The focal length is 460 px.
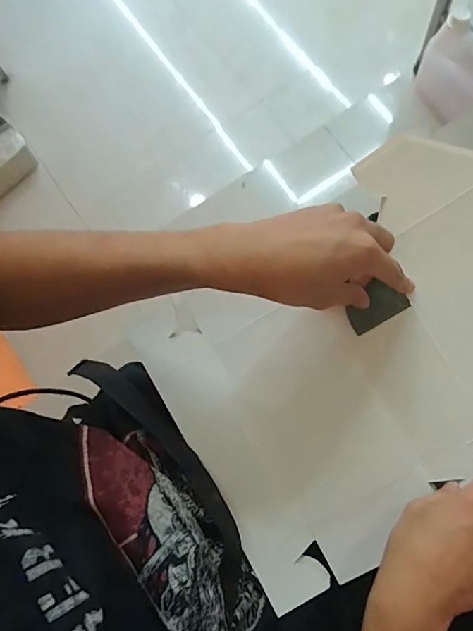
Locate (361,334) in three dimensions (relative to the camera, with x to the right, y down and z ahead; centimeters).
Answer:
(10.7, 1.7, 37.5)

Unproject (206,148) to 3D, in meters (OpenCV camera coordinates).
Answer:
(-0.076, -0.463, 1.381)

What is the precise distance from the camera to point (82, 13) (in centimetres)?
159.4

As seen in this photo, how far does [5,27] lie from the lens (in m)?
1.495

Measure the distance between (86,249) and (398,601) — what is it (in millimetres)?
311

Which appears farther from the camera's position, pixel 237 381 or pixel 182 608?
pixel 237 381

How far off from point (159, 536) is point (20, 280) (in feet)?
0.684

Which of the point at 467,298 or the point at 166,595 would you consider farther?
the point at 467,298

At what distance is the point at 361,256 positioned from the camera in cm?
29.8

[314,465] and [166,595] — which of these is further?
[314,465]

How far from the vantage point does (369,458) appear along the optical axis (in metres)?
0.366

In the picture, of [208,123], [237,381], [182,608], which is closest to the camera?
[182,608]

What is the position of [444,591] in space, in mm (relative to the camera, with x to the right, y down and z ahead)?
(132, 175, 259)

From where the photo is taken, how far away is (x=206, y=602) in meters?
0.326

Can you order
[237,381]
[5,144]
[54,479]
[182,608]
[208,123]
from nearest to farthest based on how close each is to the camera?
1. [182,608]
2. [54,479]
3. [237,381]
4. [5,144]
5. [208,123]

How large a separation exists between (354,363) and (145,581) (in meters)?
0.232

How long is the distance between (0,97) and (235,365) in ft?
4.408

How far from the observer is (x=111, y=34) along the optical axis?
1578 mm

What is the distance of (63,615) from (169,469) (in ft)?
0.488

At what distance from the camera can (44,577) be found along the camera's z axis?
25.2cm

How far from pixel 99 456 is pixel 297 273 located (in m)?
0.207

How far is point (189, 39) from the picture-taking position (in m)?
1.705

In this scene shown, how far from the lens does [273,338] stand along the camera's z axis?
1.318ft
